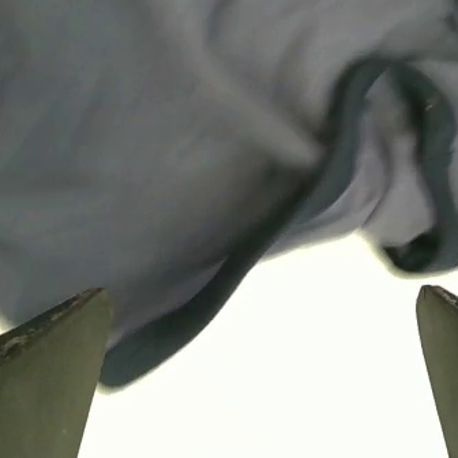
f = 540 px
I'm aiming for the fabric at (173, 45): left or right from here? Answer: left
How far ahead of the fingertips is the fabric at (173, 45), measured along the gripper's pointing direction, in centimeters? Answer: 10.7 centimeters
